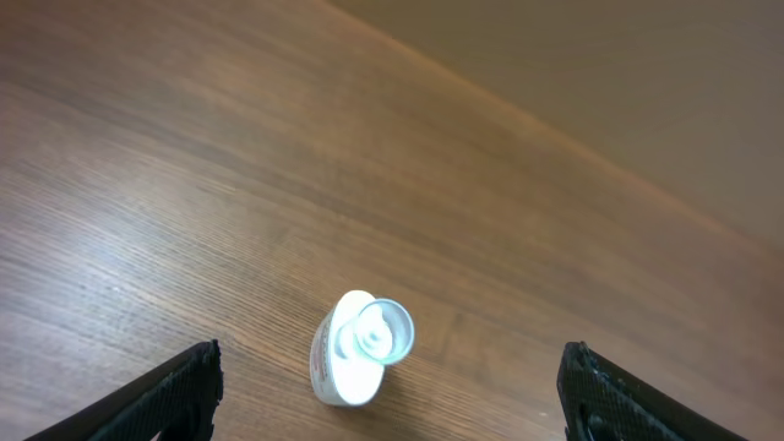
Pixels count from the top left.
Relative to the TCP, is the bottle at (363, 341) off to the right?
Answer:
No.
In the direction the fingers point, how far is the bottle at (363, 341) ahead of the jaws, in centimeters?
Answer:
About 7.1 centimeters.
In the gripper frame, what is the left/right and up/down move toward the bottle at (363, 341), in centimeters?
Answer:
1.3 centimeters left / 5.9 centimeters down.
